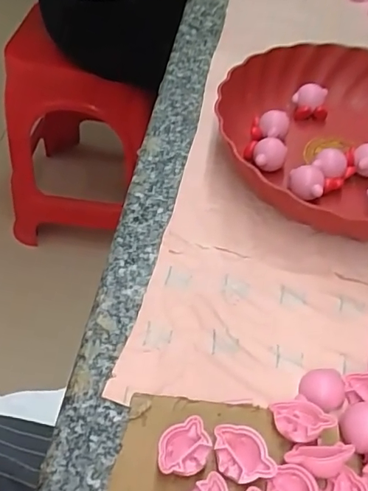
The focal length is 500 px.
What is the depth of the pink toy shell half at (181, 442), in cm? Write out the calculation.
Endpoints: (189, 416), (188, 476)
Physical span: about 3.4 cm
Span in pixels = sqrt((189 - 188)^2 + (476 - 416)^2) = 60 px
Distance from the camera = focal length * physical span / span in pixels = 500 * 3.4 / 60 = 28.3 cm
